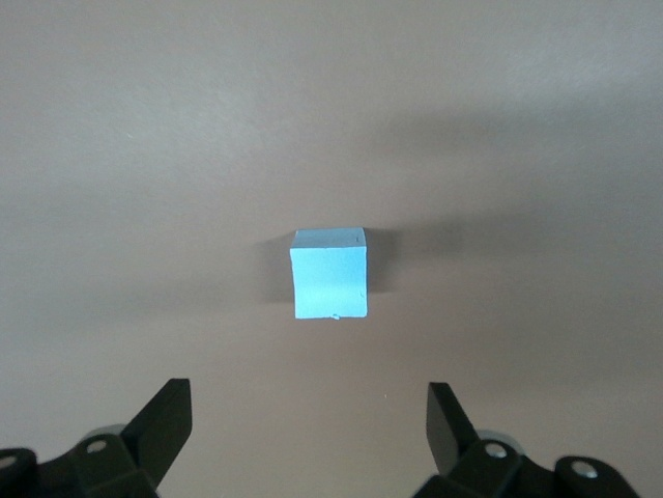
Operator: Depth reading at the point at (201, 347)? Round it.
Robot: 40 cm
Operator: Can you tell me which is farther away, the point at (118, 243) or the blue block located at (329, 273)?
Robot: the point at (118, 243)
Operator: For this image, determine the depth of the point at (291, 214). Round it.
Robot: 36 cm
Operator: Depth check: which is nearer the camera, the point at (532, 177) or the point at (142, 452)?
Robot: the point at (142, 452)
